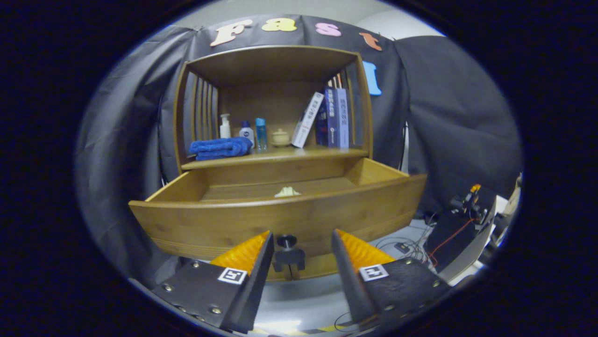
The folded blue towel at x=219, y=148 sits thirty-eight centimetres from the camera.
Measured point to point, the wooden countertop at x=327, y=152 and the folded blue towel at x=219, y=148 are thirty-one centimetres apart.
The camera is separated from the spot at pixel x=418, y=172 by ninety-six centimetres.
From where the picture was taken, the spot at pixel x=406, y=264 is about six centimetres away.
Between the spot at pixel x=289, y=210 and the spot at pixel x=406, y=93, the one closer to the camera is the spot at pixel x=289, y=210.
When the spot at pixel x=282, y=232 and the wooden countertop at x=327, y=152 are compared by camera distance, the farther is the wooden countertop at x=327, y=152.
